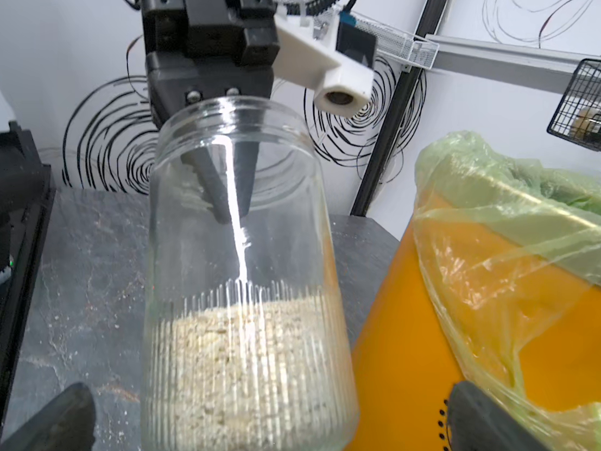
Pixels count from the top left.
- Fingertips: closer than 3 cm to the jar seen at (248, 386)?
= yes
